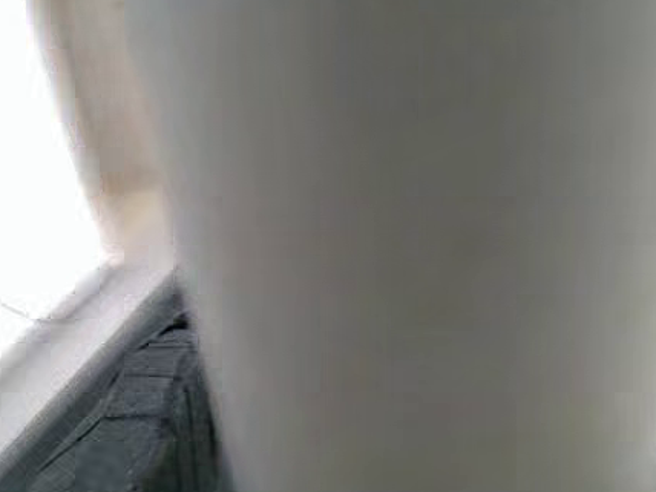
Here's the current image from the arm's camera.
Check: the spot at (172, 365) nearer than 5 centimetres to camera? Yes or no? no
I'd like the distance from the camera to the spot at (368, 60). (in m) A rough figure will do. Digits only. 0.04
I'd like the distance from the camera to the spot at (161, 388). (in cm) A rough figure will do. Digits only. 7
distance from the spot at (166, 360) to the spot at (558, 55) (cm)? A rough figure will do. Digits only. 6
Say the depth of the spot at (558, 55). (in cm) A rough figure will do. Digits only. 4
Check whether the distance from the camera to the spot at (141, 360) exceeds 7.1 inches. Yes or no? no
